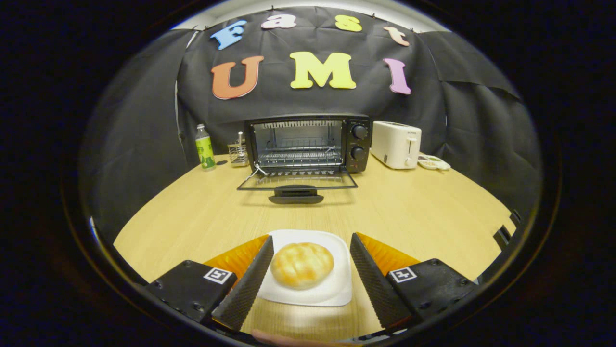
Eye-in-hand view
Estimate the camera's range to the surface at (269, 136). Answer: 56 cm
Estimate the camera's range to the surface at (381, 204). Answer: 30 cm
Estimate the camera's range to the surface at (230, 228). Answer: 25 cm
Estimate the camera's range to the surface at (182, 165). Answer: 73 cm
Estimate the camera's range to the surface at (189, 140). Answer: 71 cm
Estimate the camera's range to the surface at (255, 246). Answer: 12 cm
